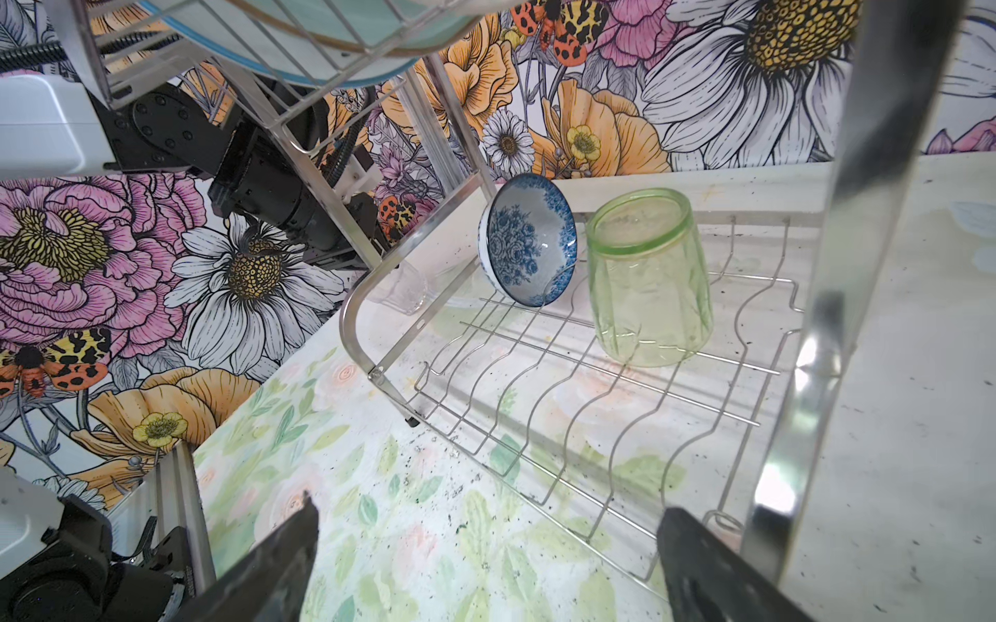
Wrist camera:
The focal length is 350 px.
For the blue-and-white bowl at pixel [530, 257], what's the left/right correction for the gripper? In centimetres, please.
Right by 5.2 centimeters.
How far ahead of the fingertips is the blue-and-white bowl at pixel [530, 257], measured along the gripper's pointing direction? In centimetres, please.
31.9 centimeters.
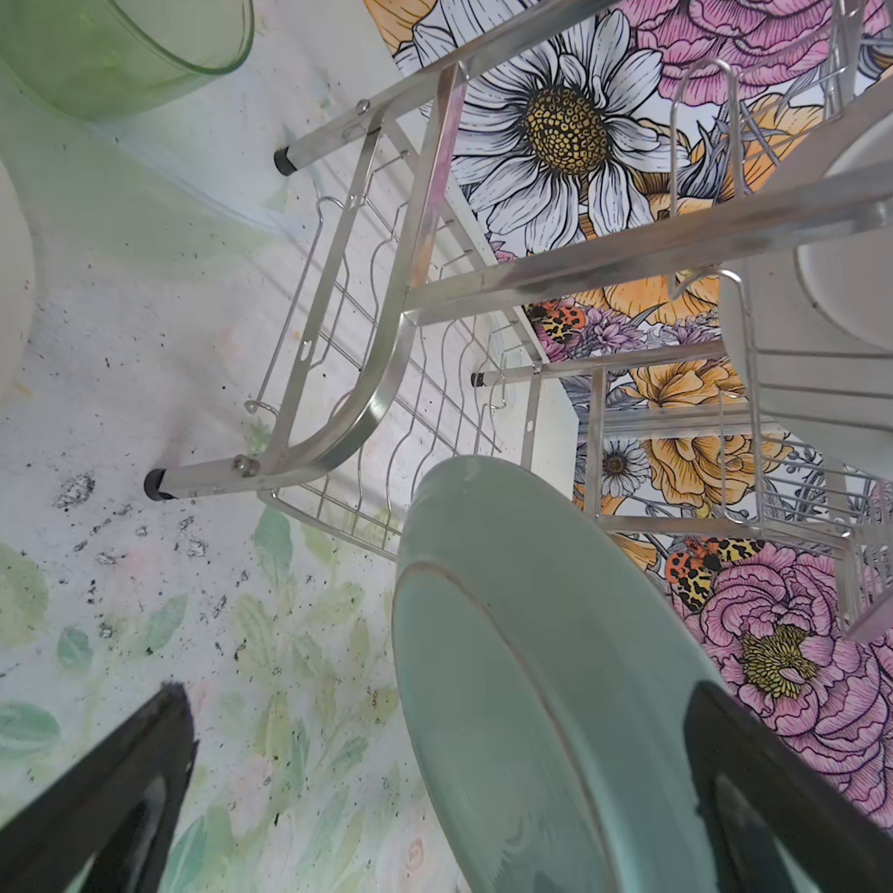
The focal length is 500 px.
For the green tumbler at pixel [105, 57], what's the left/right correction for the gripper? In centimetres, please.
Left by 12.8 centimeters.
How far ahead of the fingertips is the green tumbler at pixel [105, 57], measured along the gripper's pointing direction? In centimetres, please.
17.6 centimeters.
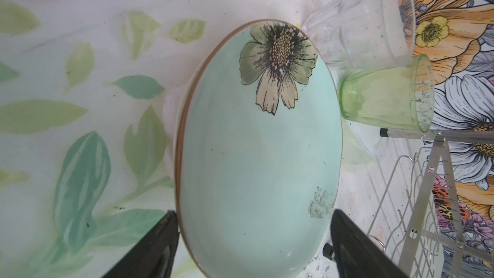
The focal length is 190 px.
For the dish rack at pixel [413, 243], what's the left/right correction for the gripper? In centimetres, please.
Right by 18.6 centimeters.
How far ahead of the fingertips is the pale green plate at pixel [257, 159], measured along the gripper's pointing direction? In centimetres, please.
6.8 centimeters.
